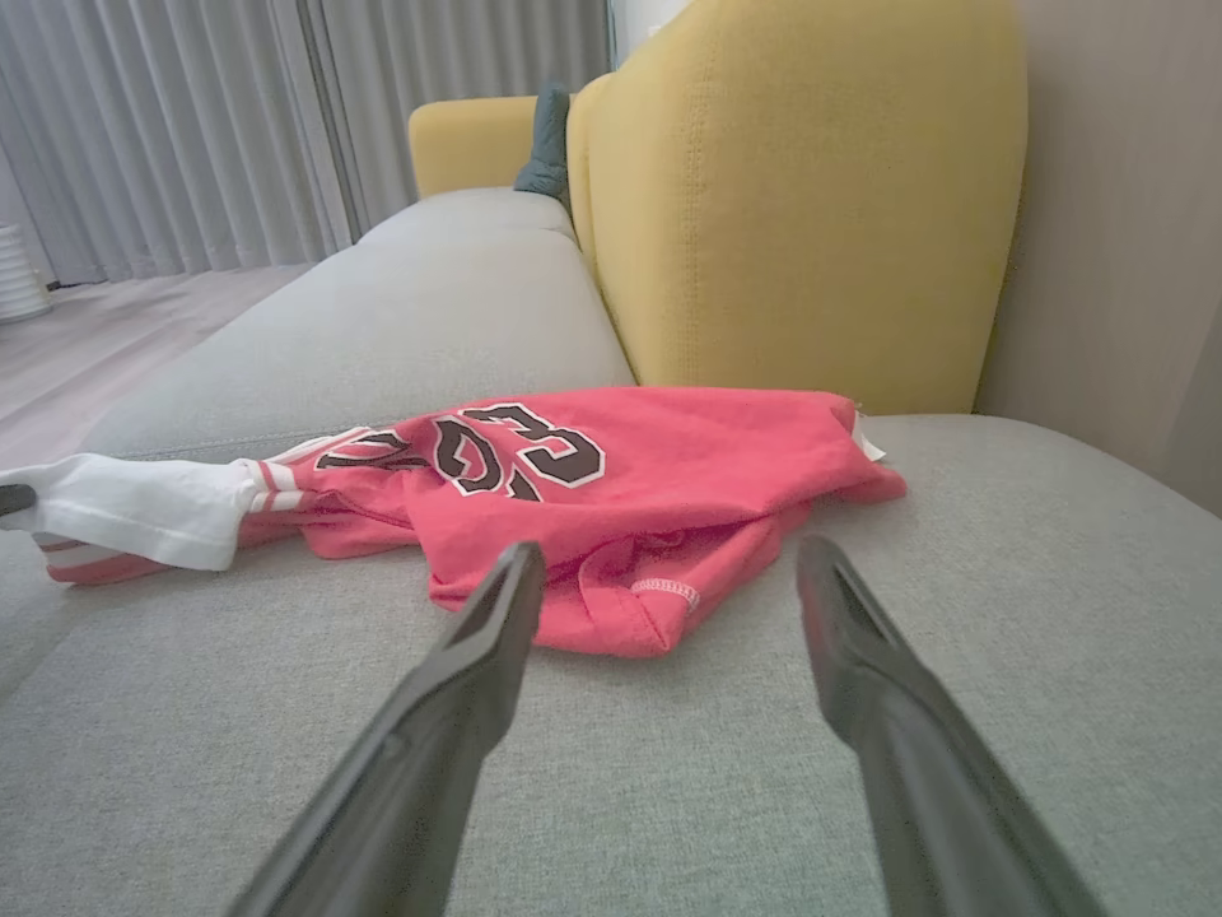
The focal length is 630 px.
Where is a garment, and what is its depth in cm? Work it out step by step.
Location: (657, 482)
Edge pixels: (1, 521), (801, 521)
Size in pixels = 801 − 1 = 800 px
Real size ≈ 37.1 cm
Distance = focal length × real size / size in pixels = 630 × 37.1 / 800 = 29.2 cm
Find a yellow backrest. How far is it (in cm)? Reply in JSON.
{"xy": [798, 138], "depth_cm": 46.0}
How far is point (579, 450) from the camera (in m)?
0.309
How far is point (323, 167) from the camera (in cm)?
311.9
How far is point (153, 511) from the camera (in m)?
0.284
